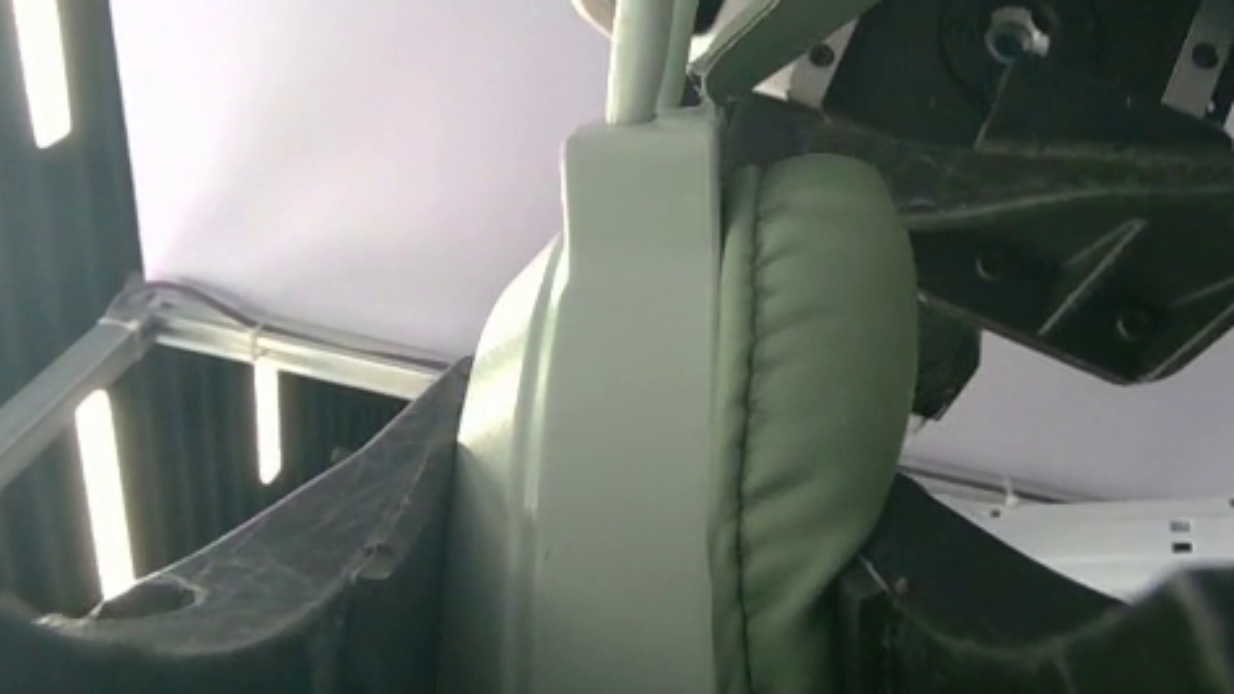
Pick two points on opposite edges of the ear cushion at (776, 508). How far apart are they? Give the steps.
True size ≈ 1.4 cm
Opposite edges: (714, 505), (880, 514)
Size in pixels = sqrt((880 - 714)^2 + (514 - 505)^2) = 166 px
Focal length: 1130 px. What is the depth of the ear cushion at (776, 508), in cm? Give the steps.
Distance = focal length * true size / size in pixels = 1130 * 1.4 / 166 = 9.5 cm
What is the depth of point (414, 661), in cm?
8.5
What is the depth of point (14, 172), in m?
2.71
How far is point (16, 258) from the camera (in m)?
2.78
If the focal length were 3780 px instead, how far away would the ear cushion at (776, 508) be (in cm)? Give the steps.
Distance = focal length * true size / size in pixels = 3780 * 1.4 / 166 = 31.9 cm
